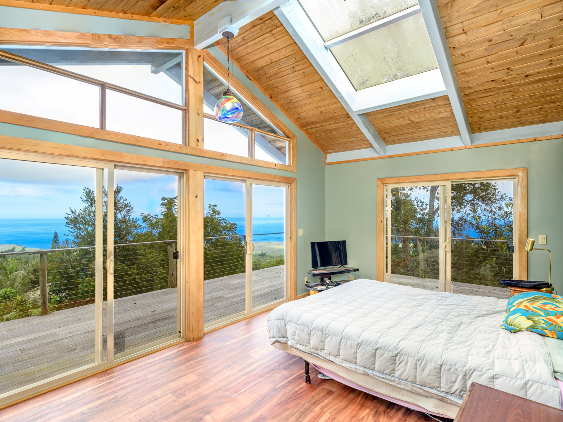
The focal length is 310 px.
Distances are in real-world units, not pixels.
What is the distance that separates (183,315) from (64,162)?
1.90 metres

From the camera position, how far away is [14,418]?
6.76 ft

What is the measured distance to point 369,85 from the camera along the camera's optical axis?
155 inches

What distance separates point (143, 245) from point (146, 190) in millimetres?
559

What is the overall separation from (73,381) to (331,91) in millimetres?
4065

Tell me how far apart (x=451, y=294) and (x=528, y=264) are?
1284 millimetres

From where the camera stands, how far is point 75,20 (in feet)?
8.28

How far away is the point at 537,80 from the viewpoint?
122 inches

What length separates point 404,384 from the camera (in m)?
2.02

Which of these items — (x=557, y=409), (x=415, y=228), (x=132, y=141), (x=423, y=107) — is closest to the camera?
(x=557, y=409)

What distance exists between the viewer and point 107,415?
82.0 inches

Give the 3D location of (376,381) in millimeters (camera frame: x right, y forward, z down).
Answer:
(660, 2155, 1192)

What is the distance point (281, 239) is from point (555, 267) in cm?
331

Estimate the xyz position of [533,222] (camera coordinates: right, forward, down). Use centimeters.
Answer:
(299, 371, 14)

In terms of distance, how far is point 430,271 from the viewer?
447 cm

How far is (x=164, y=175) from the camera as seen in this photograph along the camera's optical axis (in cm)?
322

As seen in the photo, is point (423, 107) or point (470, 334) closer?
point (470, 334)

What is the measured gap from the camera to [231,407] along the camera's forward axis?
2.20 m

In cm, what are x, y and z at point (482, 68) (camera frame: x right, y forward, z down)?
(199, 309, -142)

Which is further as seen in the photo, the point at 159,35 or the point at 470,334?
the point at 159,35

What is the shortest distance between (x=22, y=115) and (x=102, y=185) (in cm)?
75

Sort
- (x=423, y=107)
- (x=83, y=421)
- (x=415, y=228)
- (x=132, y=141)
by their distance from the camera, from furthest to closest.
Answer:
(x=415, y=228) > (x=423, y=107) > (x=132, y=141) > (x=83, y=421)

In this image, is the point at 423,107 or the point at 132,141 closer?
the point at 132,141
